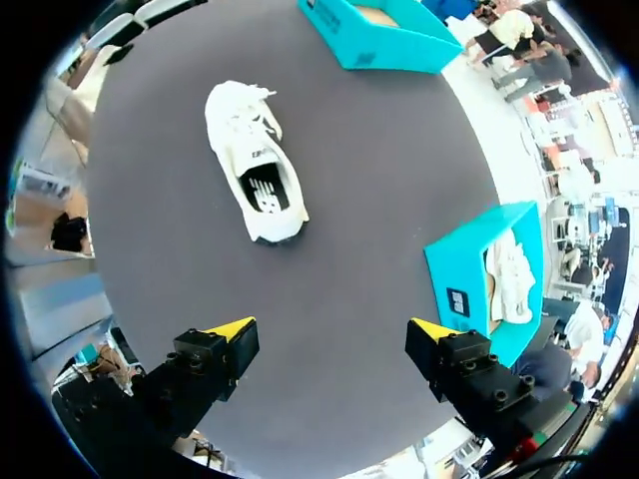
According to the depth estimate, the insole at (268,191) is twenty-eight centimetres from the camera.
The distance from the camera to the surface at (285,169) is twenty-five centimetres.
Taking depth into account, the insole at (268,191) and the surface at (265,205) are two centimetres apart.
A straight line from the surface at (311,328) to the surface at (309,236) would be sixteen centimetres long.
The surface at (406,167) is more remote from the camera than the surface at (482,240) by ten centimetres.
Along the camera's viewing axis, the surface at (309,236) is thirty-three centimetres out.
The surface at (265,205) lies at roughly twenty-eight centimetres from the camera.
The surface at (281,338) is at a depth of thirty-two centimetres.
